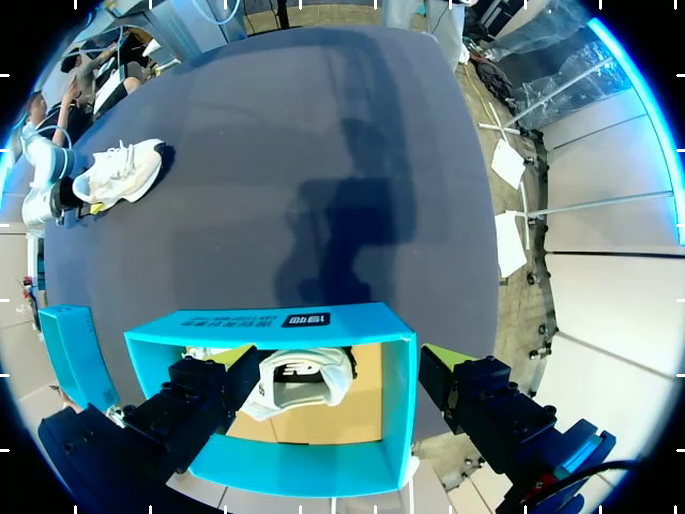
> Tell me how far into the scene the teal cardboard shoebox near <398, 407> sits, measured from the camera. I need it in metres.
0.244 meters or so.
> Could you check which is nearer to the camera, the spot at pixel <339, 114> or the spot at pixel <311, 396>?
I'd say the spot at pixel <311, 396>.
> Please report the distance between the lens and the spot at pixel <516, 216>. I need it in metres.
The camera is 1.131 meters from the spot at pixel <516, 216>.
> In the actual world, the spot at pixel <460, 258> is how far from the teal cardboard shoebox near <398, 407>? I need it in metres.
They're about 0.254 meters apart.
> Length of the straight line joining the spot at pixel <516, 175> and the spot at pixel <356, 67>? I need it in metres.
About 1.423 meters apart.
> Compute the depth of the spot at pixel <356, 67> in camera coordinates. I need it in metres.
Close to 0.328 meters.
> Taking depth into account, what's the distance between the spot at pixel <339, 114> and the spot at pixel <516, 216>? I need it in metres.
Roughly 1.400 meters in a straight line.
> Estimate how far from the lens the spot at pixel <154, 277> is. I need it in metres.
0.327 meters from the camera.
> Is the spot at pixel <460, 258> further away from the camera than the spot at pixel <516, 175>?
no
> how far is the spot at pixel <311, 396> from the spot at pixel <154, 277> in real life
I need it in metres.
Approximately 0.359 meters.
